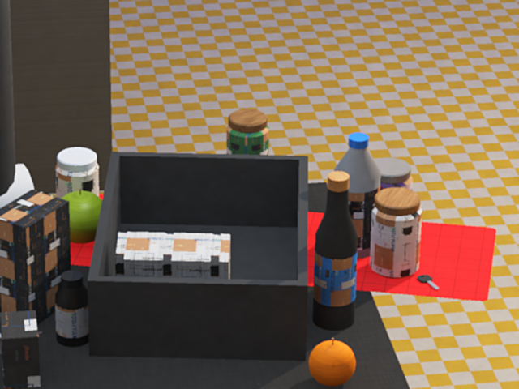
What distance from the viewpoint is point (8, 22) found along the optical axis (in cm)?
302.6

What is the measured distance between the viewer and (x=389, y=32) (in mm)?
5693

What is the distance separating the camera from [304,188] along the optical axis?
125.82 inches

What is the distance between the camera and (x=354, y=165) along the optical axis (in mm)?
3197

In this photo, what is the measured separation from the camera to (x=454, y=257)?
3263 mm

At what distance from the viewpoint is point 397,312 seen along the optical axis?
4393 mm

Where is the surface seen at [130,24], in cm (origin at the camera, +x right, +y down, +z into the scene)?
(-34.0, -44.9, 571.2)

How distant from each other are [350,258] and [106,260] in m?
0.352

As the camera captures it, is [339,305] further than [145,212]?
No

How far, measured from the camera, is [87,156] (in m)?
3.329

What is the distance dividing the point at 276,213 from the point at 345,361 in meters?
0.469

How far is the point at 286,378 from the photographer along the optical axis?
116.26 inches

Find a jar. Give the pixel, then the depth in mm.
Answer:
[396, 232], 3160 mm

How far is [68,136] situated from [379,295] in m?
0.817

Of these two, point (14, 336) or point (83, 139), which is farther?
point (83, 139)

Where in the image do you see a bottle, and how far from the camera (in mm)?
[71, 310], 2990 mm

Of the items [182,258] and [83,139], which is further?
[83,139]

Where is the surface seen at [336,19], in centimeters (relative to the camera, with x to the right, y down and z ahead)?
(20.7, -46.8, 576.6)

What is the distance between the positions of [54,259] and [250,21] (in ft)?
9.023
